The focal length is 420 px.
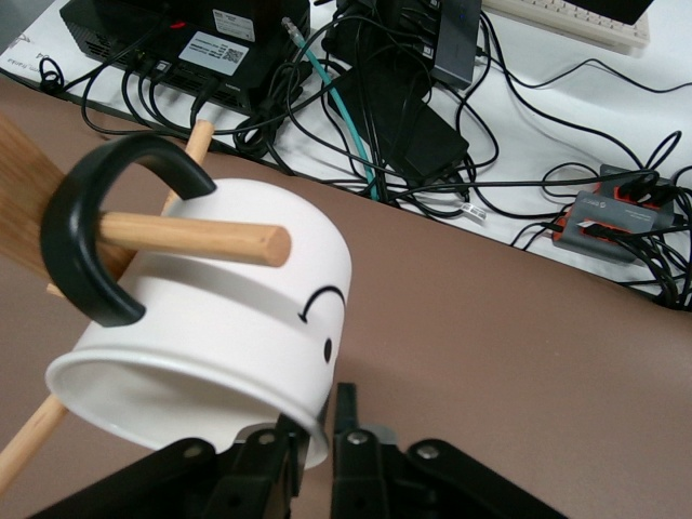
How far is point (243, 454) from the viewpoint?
11.1cm

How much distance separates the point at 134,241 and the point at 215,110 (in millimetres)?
482

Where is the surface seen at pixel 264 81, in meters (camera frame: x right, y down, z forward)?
(-0.104, -0.222, 0.508)

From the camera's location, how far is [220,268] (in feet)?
0.42

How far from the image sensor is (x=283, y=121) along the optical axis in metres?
0.54

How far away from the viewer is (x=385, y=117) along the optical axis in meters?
0.51

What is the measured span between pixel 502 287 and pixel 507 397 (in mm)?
120

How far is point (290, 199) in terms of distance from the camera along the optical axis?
0.517 ft

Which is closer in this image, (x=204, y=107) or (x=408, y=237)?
(x=408, y=237)

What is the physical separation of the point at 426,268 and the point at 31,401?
1.336 ft

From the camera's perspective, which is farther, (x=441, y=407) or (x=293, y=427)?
(x=441, y=407)

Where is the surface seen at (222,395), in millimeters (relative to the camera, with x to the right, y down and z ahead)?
(-55, 57, 181)

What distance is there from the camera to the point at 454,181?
51.3 centimetres

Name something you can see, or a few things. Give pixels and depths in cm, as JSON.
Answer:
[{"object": "stick", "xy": [195, 238], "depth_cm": 9.7}, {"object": "black handle", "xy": [76, 243], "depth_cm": 10.6}]

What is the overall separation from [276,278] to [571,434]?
408 mm

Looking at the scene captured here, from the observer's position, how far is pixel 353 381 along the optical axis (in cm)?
41.6

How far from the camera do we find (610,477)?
0.40m

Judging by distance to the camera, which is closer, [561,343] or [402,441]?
[402,441]
